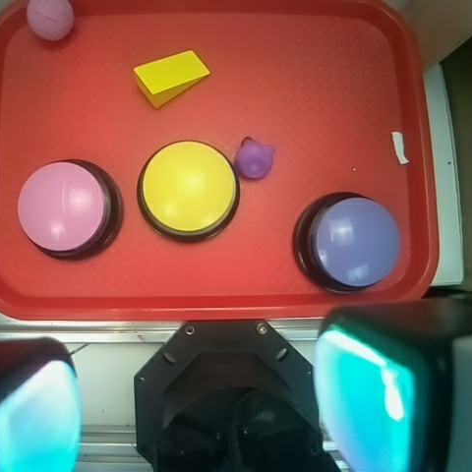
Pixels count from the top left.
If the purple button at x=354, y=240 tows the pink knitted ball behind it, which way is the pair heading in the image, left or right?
right
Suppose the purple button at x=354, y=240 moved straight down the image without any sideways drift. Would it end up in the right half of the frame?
yes
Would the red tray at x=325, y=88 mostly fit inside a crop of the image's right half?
yes
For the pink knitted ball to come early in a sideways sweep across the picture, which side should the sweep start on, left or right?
left
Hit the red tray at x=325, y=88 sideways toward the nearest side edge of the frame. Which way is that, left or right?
right
